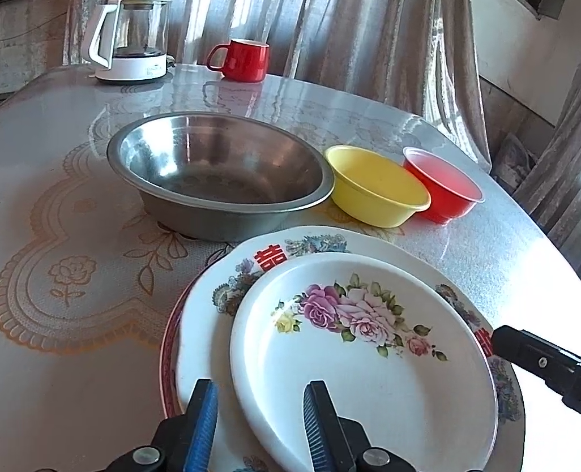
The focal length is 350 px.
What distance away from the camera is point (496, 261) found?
0.378 meters

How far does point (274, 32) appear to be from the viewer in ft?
5.286

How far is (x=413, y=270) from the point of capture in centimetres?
22.7

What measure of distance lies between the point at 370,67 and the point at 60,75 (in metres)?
1.527

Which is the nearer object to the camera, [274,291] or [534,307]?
[274,291]

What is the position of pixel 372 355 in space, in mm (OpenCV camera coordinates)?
(48, 67, 188)

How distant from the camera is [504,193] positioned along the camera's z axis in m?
0.633

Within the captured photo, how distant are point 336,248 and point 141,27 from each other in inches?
71.50

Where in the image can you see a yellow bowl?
(377, 187)

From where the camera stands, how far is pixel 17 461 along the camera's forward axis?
97mm

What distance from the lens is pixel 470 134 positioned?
185.6cm

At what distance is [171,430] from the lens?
8.0cm

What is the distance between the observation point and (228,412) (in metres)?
0.119

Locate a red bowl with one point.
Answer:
(445,184)

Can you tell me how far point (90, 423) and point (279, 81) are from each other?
763 mm

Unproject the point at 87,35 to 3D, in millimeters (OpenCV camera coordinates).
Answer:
(-308, -344, 425)

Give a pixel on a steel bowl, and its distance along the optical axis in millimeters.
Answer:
[216, 175], 304 millimeters

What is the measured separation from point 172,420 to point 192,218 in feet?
0.505

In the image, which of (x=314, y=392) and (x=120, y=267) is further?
(x=120, y=267)

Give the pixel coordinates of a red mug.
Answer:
[242, 59]

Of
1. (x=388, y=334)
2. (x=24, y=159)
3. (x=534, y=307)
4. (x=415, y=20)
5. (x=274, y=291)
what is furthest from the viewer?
(x=415, y=20)
